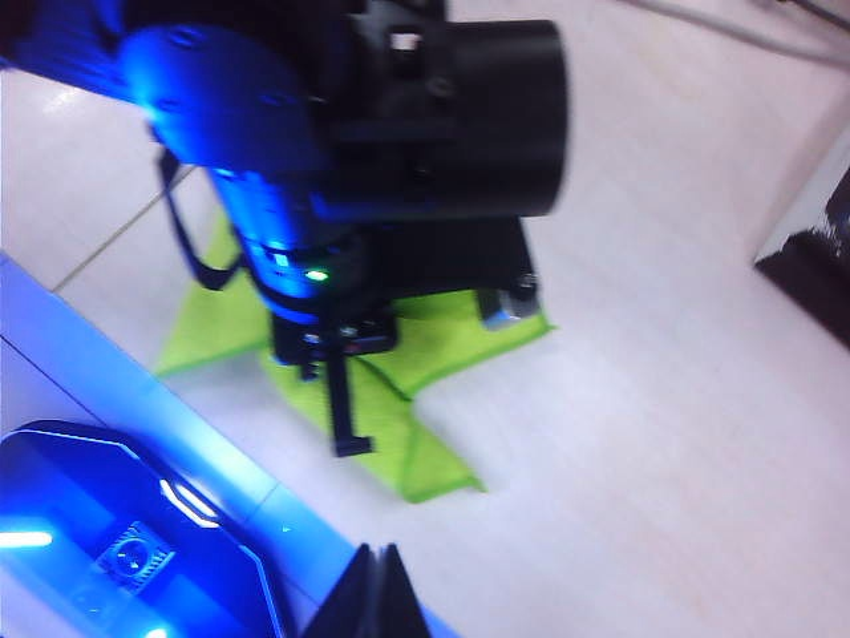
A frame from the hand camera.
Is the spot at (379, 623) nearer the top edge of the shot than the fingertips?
no
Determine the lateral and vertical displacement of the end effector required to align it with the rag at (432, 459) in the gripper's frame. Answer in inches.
right 0.2, then down 7.0
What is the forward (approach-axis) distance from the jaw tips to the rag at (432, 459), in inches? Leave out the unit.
7.8
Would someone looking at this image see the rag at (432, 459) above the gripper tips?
yes
